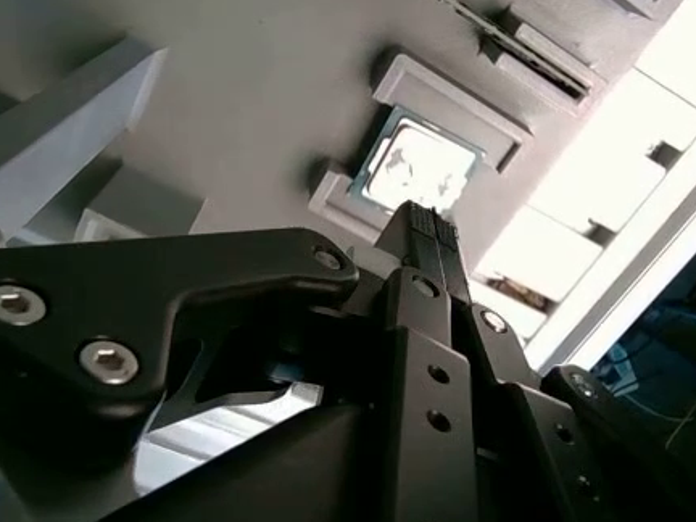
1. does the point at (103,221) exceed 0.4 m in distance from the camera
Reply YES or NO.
NO
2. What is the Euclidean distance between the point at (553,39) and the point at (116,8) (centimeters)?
~14.8 cm
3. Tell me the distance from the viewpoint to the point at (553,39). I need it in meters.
0.220 m or so.
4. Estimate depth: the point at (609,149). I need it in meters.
It's roughly 0.246 m from the lens.
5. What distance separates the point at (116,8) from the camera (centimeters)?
Roughly 21.9 cm.
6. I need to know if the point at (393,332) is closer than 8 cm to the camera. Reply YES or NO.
NO
